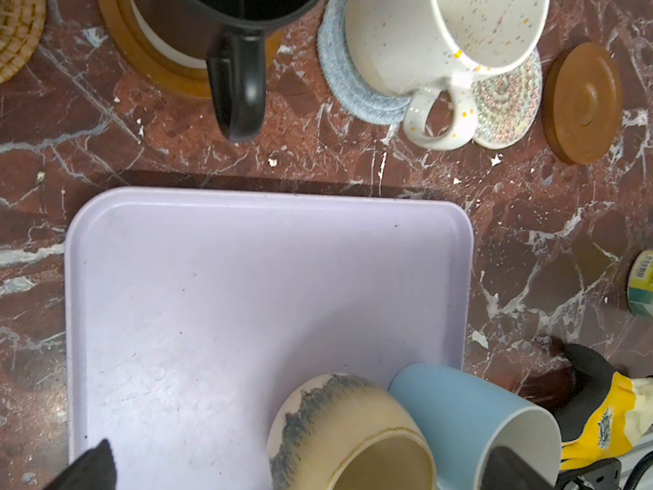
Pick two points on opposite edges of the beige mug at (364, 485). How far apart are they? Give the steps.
Actual span ≈ 10.2 cm
Edge pixels: (272, 488), (434, 483)
Span in the image = √((434 − 272)² + (488 − 483)²) = 162 px
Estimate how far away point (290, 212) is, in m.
0.283
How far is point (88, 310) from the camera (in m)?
0.236
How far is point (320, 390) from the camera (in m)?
0.256
